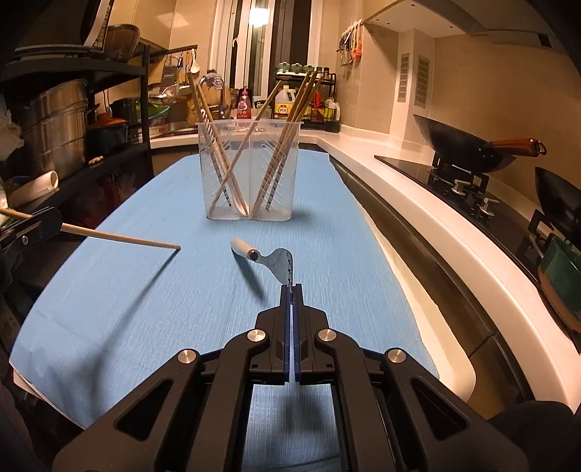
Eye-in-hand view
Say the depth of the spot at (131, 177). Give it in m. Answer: 0.895 metres
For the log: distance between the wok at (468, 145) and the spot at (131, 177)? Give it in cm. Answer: 134.1 centimetres
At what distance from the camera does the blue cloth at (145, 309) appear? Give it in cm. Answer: 18.3 centimetres
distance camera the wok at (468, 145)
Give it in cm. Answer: 36.4 centimetres
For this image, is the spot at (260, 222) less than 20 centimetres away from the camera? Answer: Nope
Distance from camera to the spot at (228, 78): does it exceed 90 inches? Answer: Nope
